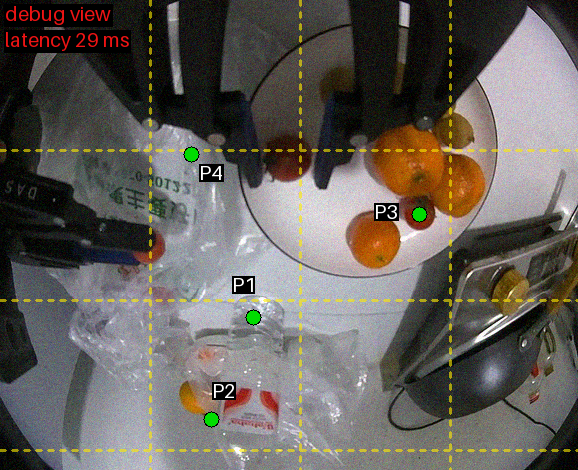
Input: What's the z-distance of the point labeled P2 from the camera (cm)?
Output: Its depth is about 39.3 cm.
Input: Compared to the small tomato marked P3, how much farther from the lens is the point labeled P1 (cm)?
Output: By about 9.8 cm.
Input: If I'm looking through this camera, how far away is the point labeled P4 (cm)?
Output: Roughly 14.0 cm from the viewpoint.
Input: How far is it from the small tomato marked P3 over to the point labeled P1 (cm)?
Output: Roughly 19.4 cm in a straight line.
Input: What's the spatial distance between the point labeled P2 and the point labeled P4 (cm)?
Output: Roughly 59.7 cm in a straight line.
